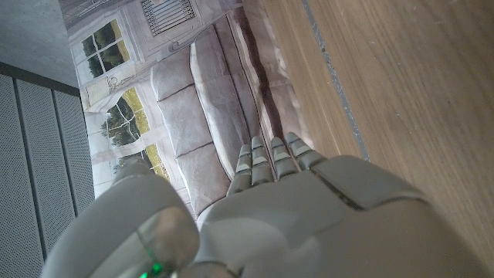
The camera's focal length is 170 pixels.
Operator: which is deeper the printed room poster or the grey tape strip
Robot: printed room poster
